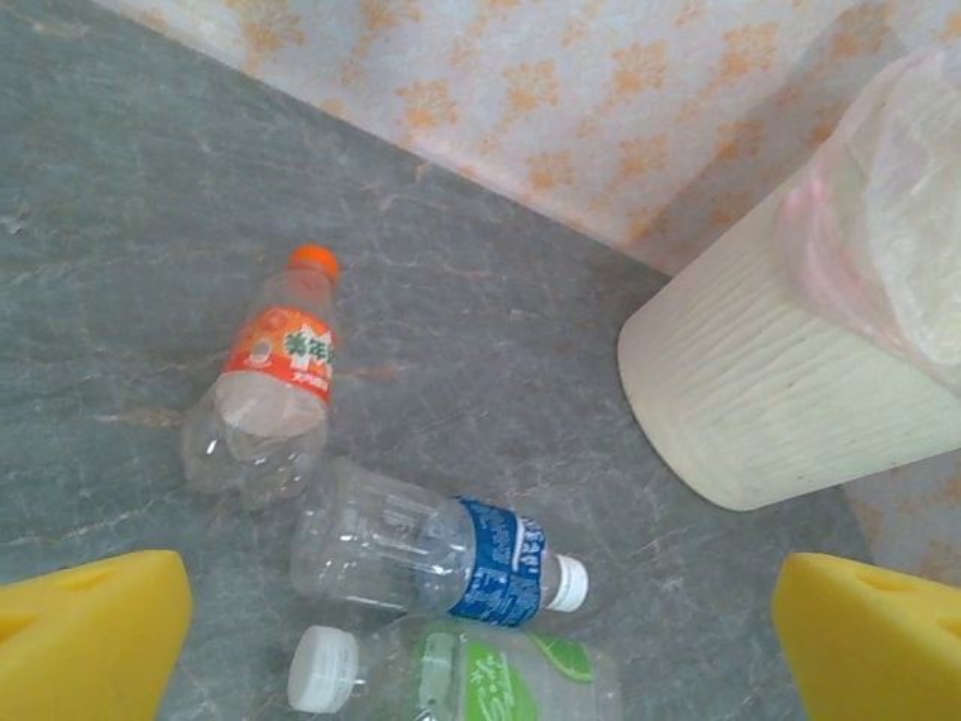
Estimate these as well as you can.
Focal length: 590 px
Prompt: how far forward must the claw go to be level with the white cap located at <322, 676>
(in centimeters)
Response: 9 centimeters ahead.

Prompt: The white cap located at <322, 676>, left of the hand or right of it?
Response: Looks like left.

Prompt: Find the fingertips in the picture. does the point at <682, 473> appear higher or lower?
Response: The point at <682, 473> is higher in the picture.

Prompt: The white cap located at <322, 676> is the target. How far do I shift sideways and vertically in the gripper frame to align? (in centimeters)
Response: You'd move 6 centimeters to the left and 14 centimeters down.

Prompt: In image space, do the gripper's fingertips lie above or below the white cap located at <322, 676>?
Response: In the picture, the gripper's fingertips are above the white cap located at <322, 676>.

